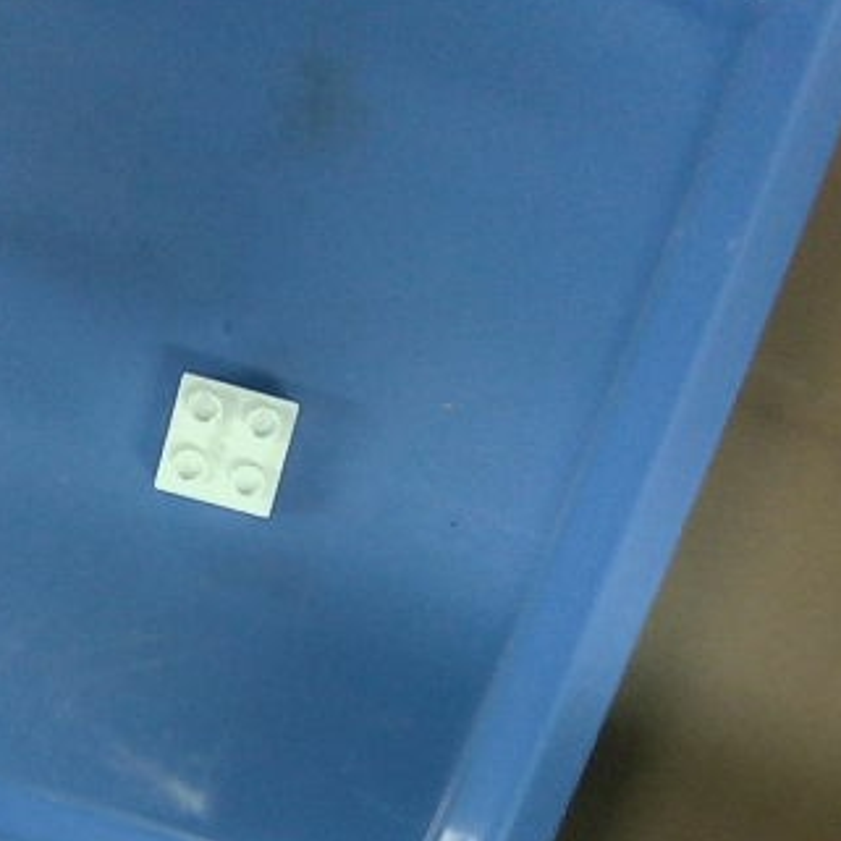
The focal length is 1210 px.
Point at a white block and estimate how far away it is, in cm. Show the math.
Position in the image: (231, 433)
Endpoints: (211, 501), (242, 387)
Size in pixels = sqrt((242 - 211)^2 + (501 - 387)^2) = 118 px
Physical size ≈ 3.6 cm
Depth = focal length * physical size / size in pixels = 1210 * 3.6 / 118 = 36.9 cm
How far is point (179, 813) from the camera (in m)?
0.38
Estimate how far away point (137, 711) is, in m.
0.38
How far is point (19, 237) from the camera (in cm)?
36.0
